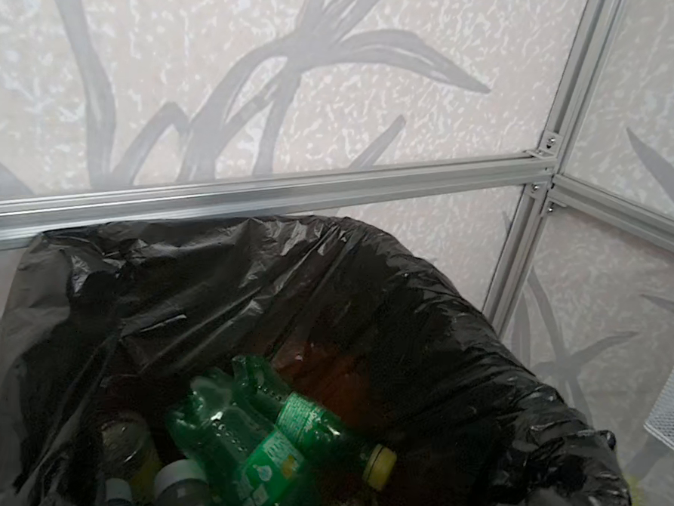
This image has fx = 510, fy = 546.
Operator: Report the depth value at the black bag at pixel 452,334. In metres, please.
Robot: 0.365 metres
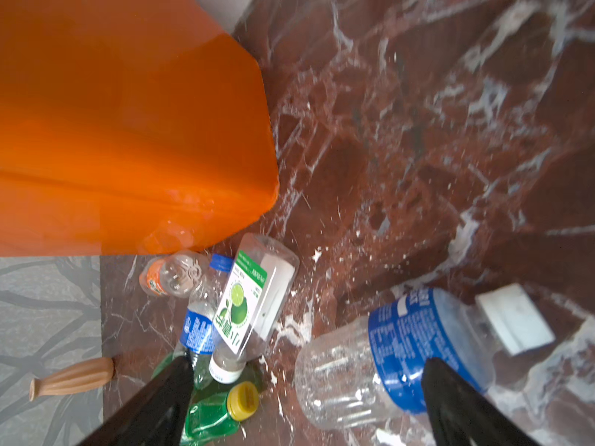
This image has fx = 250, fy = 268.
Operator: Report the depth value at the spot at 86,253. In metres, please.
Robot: 0.309 metres
